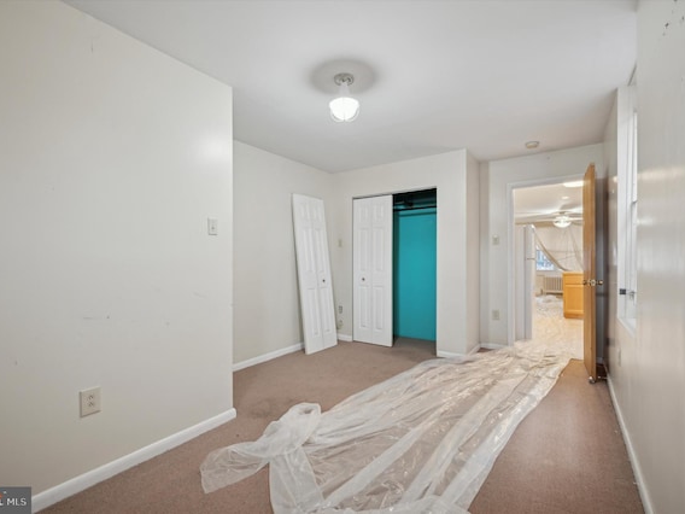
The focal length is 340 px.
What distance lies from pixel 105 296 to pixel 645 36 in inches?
116

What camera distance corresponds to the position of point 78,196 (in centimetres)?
169

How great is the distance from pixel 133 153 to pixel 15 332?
3.46 feet

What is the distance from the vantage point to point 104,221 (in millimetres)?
1784

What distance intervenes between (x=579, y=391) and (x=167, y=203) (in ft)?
11.7

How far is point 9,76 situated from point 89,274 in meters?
0.94

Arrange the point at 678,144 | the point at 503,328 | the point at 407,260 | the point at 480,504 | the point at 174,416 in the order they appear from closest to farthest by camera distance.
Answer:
1. the point at 678,144
2. the point at 480,504
3. the point at 174,416
4. the point at 503,328
5. the point at 407,260

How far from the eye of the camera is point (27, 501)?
1.48 m

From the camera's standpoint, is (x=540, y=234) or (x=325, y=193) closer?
(x=325, y=193)

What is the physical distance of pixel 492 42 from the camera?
2.03m

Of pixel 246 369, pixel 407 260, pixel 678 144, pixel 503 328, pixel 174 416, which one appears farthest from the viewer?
pixel 407 260

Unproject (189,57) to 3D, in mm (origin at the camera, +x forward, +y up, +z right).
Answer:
(2123, 1260, -966)

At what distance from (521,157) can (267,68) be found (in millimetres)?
3316

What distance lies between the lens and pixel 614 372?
283cm

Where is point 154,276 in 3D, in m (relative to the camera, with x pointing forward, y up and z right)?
(2.01, -0.12, -1.13)

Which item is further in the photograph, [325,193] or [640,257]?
[325,193]

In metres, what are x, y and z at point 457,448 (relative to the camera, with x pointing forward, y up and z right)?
(1.99, -1.11, 0.67)

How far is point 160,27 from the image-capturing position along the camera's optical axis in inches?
72.5

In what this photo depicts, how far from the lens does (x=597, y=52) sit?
2122mm

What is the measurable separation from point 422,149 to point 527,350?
2.72m

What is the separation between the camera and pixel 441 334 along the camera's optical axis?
4055 millimetres

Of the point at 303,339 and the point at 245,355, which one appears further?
the point at 303,339

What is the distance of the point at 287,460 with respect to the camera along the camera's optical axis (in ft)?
6.16
